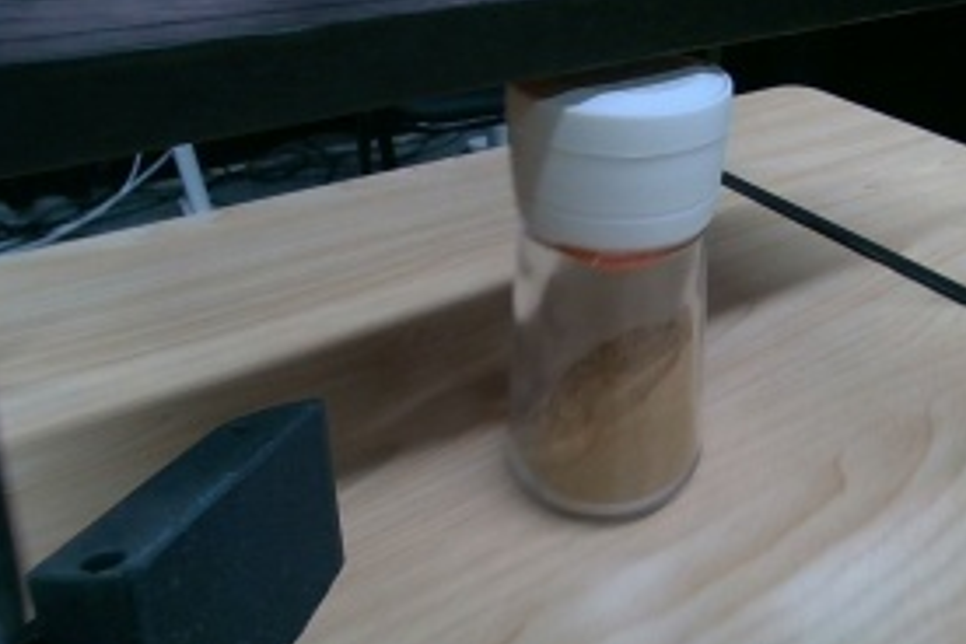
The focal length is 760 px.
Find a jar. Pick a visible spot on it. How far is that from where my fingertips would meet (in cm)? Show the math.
Where the fingertips would meet: pixel (664, 432), depth ~ 11.2 cm
Jar: pixel (607, 299), depth ~ 24.1 cm
Ahead = object depth - fingertip depth = 24.1 - 11.2 = 12.9 cm
Right of the fingertips ~ -0.6 cm
Down from the fingertips ~ -3.5 cm
Total distance = sqrt(ahead**2 + right**2 + down**2) = sqrt(12.9**2 + (-0.6)**2 + (-3.5)**2) = 13.4 cm
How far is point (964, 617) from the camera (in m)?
0.264
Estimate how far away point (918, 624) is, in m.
0.261
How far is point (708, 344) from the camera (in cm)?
38.6
